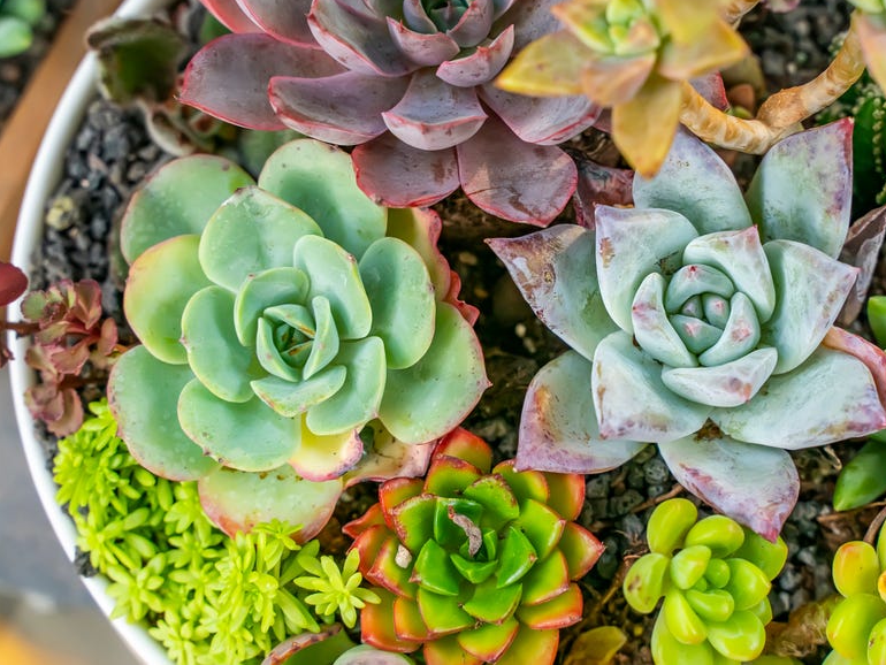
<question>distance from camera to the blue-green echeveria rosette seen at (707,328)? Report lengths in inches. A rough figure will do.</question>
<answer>13 in</answer>
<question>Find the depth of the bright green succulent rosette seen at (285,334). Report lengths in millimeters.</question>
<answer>340 mm</answer>
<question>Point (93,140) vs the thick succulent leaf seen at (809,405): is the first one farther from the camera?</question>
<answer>Yes</answer>
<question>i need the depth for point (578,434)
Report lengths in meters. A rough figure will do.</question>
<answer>0.33 m</answer>
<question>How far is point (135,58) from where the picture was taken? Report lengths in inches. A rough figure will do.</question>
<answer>15 in</answer>
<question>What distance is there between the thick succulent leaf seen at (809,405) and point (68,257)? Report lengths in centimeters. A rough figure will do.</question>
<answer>21 cm</answer>
